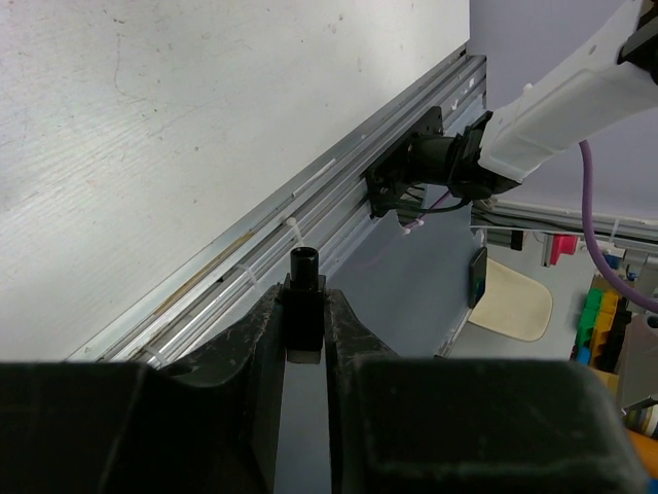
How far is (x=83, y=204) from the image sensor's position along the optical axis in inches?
9.26

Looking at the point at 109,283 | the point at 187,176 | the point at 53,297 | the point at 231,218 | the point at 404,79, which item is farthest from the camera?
the point at 404,79

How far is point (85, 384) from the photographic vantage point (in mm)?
33

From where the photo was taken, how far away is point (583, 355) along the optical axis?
243.8 centimetres

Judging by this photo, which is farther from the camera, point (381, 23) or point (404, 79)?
point (404, 79)

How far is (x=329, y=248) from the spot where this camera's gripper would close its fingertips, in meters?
0.302

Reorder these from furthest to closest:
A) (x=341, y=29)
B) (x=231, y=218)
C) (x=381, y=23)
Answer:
(x=381, y=23) → (x=341, y=29) → (x=231, y=218)

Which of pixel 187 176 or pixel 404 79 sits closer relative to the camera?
pixel 187 176

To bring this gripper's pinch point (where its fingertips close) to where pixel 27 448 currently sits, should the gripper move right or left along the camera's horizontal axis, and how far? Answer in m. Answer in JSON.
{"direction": "left", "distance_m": 0.017}

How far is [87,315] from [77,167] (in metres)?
0.091

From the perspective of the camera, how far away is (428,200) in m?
0.618

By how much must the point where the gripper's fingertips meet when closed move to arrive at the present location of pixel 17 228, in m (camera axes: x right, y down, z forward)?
(-0.156, -0.028, 0.062)

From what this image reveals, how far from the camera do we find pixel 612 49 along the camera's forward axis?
0.253m

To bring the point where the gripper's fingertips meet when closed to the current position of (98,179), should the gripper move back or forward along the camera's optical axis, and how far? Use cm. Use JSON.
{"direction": "forward", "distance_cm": 8.9}

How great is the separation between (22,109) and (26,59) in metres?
0.025

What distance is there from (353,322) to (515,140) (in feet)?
1.100

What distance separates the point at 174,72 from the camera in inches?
10.33

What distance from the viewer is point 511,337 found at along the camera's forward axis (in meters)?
2.191

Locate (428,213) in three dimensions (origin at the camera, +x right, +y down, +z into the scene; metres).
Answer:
(0.171, -0.060, 0.645)

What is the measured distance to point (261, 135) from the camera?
0.333m

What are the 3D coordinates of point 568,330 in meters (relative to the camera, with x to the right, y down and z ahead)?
(1.521, 0.492, 2.465)

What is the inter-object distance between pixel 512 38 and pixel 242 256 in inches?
23.11

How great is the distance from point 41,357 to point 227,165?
176 mm

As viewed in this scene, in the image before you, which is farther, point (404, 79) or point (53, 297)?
point (404, 79)

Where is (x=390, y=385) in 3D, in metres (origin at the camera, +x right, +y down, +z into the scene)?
(0.006, 0.011, 0.033)

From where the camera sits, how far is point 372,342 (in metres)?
0.093

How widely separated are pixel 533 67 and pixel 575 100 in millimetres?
438
